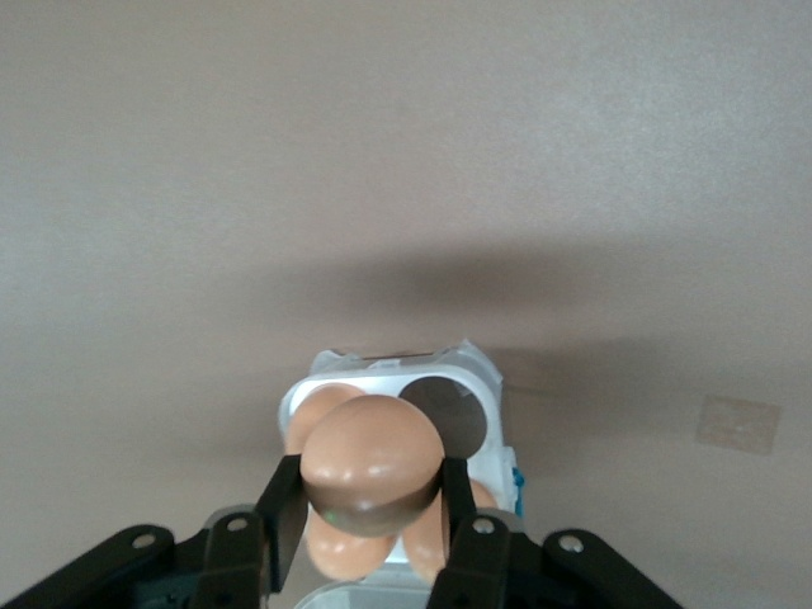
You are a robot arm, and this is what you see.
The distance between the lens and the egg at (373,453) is 5 in.
